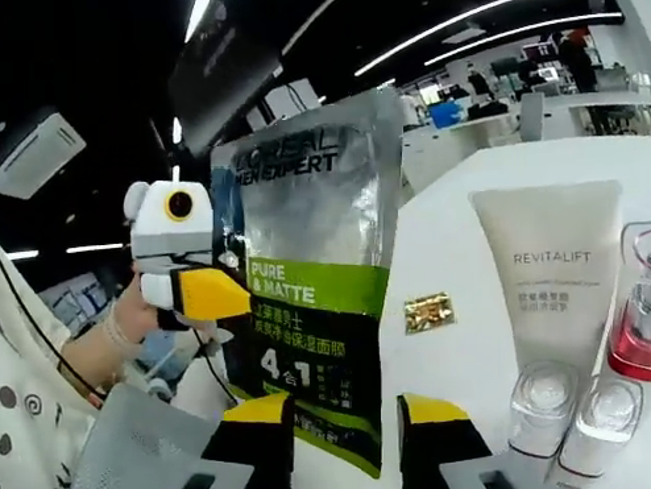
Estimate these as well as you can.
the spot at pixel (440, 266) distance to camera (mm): 403
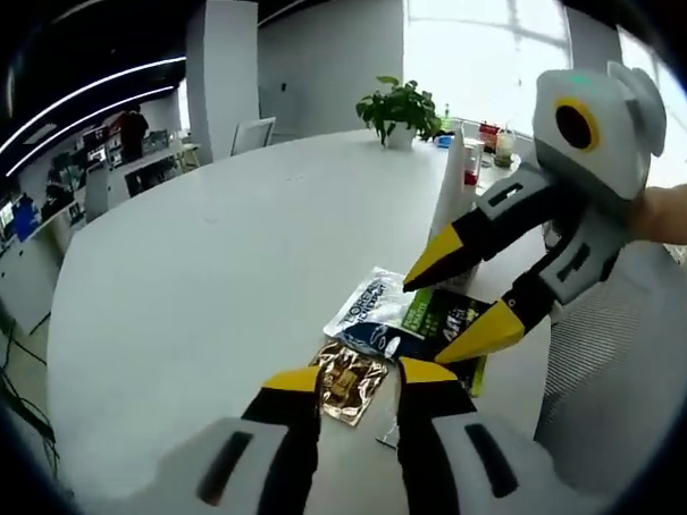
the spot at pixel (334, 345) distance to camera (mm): 214
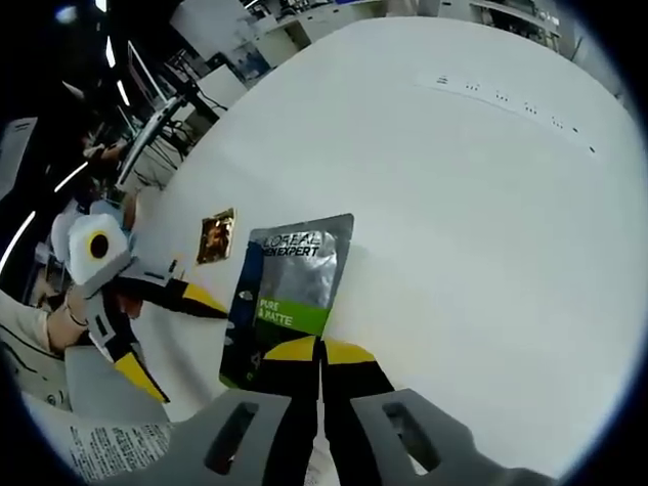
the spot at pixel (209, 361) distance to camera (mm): 178
